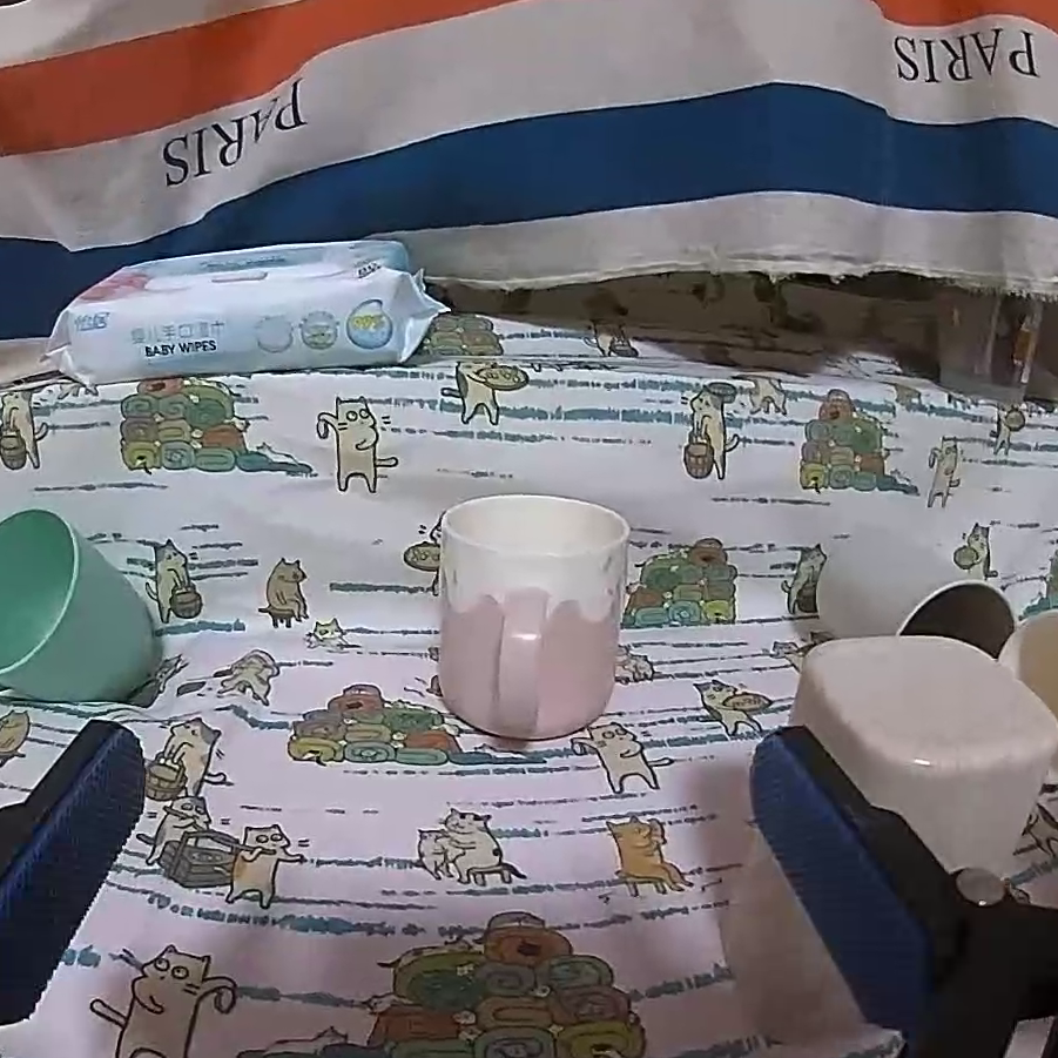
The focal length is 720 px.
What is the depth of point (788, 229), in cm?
33.8
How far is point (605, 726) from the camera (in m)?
0.319
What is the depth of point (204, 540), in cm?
38.6
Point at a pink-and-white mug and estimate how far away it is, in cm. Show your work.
Position in the image: (534, 568)
Opposite edges: (443, 616), (619, 618)
Size in the image = √((619 − 443)² + (618 − 616)²) = 176 px
Real size ≈ 7.4 cm
Distance from the camera = focal length × real size ÷ size in the image = 720 × 7.4 ÷ 176 = 30.3 cm
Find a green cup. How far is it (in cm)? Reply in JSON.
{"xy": [25, 590], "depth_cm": 33.9}
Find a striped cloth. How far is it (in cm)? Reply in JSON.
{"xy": [51, 12], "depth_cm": 30.5}
